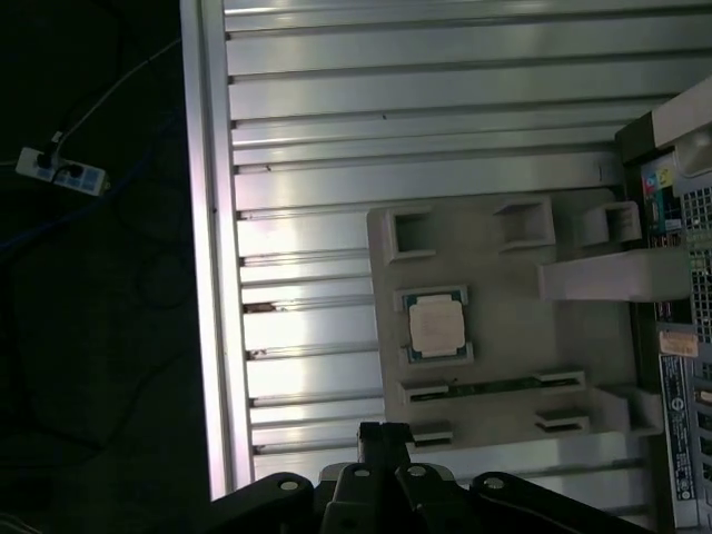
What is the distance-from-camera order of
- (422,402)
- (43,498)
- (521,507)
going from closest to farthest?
(521,507)
(422,402)
(43,498)

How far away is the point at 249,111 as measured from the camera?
1.245ft

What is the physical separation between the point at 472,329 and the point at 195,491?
1092 millimetres

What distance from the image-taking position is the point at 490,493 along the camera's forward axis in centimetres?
10.5

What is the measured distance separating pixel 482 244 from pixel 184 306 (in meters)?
0.992

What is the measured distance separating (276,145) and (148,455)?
1100 mm

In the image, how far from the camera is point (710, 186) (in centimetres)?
30.2

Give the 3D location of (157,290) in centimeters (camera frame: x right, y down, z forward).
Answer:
(-52.8, 4.7, 118.0)

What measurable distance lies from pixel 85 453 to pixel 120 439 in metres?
0.101

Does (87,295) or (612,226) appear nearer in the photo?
(612,226)

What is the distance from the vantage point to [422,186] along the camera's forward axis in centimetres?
37.9

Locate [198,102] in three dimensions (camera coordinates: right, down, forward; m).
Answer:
(-0.134, -0.147, 0.377)

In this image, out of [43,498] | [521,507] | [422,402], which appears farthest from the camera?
[43,498]

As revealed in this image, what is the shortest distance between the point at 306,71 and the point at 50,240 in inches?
43.68

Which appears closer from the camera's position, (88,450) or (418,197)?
(418,197)

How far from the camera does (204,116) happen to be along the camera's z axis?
0.379 meters

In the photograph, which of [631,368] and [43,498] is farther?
[43,498]

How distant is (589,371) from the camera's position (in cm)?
37.2

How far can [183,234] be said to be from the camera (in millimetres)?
1186

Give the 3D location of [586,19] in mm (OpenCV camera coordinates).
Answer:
(209, -229, 392)

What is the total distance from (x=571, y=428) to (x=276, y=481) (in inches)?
12.47

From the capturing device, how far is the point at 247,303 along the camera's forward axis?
374mm

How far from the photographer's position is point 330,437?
37.1 centimetres
